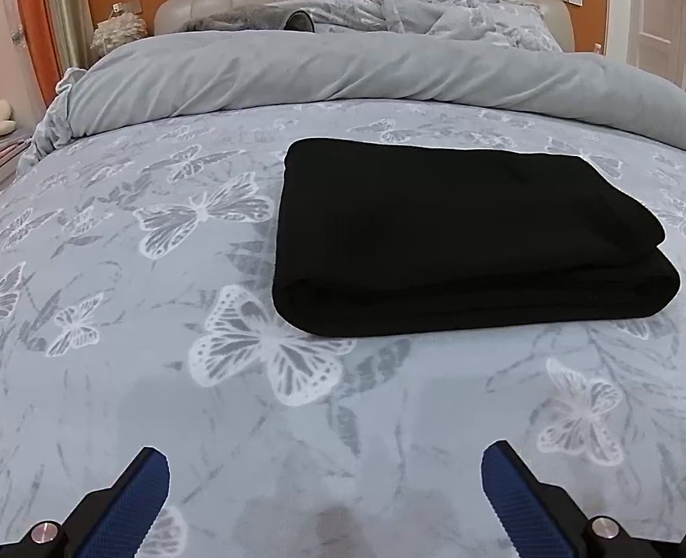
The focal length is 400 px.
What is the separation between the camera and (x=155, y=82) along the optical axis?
2.533 ft

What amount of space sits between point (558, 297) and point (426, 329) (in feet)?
0.306

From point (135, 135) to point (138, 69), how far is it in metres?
0.231

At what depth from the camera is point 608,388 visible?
0.655ft

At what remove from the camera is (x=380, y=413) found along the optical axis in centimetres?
19.9

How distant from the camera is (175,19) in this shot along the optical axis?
136.3 cm

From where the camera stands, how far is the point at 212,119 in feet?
2.408

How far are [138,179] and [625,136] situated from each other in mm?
954

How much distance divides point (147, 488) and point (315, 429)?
116 mm

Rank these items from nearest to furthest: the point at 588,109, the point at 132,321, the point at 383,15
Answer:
the point at 132,321
the point at 588,109
the point at 383,15

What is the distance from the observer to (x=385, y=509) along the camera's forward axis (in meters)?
0.158

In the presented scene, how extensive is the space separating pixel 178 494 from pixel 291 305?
0.398ft

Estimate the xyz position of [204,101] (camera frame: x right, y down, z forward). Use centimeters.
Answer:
(-29.7, -40.1, 78.1)

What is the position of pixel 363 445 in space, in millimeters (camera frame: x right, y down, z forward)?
(11, 82, 185)

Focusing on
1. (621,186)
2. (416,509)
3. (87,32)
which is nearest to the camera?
(416,509)

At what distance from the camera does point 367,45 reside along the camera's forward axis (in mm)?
755

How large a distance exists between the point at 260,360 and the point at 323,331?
0.139 feet

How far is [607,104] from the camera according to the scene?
2.186 feet

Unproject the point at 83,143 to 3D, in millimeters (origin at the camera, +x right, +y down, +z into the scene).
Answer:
(-610, -349, 768)

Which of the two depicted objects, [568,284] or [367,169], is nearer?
[568,284]

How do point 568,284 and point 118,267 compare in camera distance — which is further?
point 118,267

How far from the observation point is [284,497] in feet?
0.539

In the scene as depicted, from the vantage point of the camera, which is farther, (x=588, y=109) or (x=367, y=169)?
(x=588, y=109)
